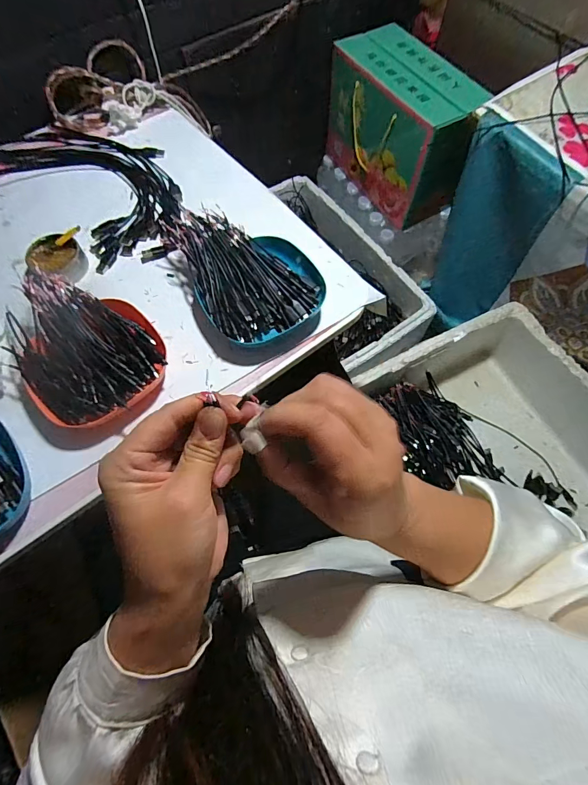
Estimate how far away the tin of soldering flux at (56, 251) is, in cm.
49.9
